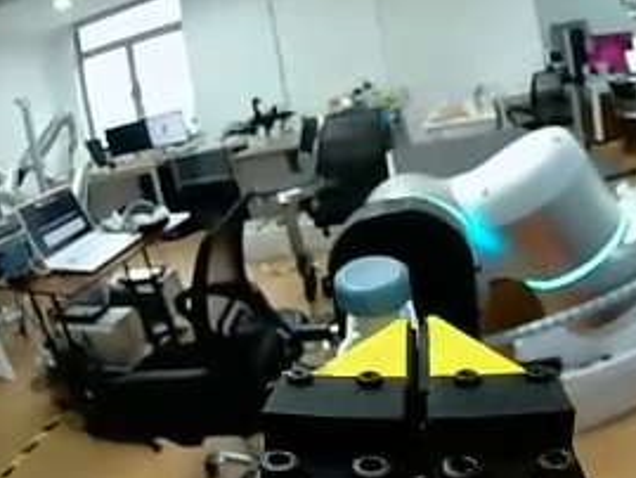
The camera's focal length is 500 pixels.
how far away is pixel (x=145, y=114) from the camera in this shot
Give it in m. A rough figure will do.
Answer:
5.45 meters
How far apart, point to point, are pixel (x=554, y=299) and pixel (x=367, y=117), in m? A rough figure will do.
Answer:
2.81 meters
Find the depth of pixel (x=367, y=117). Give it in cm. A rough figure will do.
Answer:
306 centimeters
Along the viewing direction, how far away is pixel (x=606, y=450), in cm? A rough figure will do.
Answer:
126 centimeters
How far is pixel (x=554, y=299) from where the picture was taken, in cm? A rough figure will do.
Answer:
37 centimeters
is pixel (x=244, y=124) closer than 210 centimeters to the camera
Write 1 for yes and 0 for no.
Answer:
0
